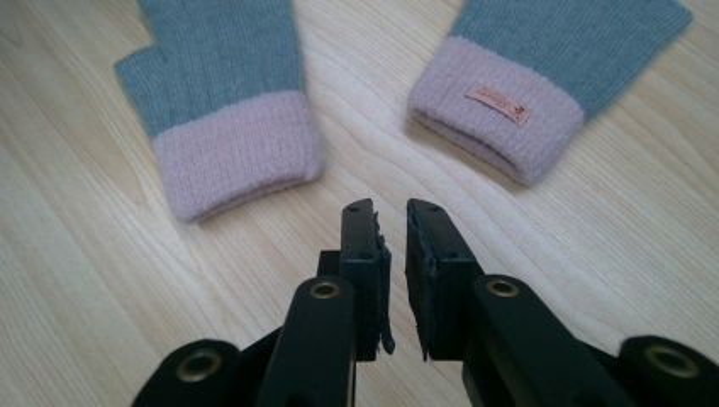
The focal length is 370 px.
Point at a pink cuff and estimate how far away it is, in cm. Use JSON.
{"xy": [243, 153], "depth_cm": 18.4}
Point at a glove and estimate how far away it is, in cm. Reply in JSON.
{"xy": [211, 82], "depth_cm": 20.2}
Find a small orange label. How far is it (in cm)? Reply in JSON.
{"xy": [482, 94], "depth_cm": 18.8}
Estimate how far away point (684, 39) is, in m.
0.213
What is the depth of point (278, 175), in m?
0.180
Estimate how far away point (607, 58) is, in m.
0.204
